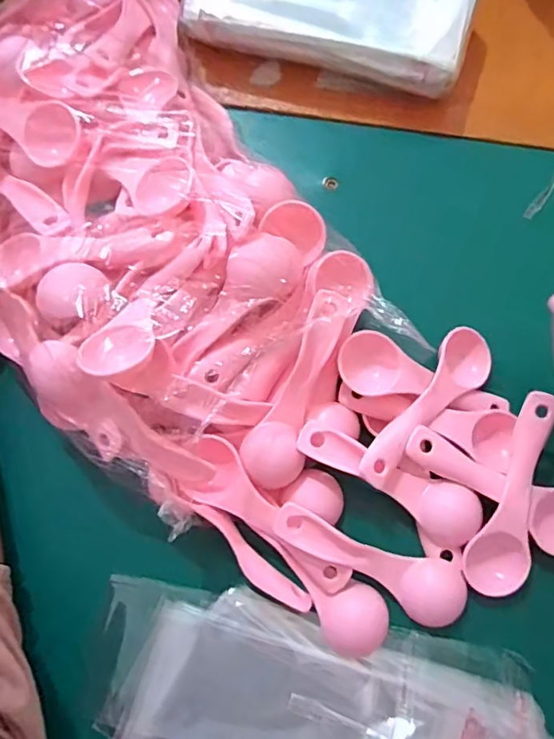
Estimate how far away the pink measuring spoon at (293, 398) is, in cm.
30.0
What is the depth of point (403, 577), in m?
0.288
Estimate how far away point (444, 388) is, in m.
0.301
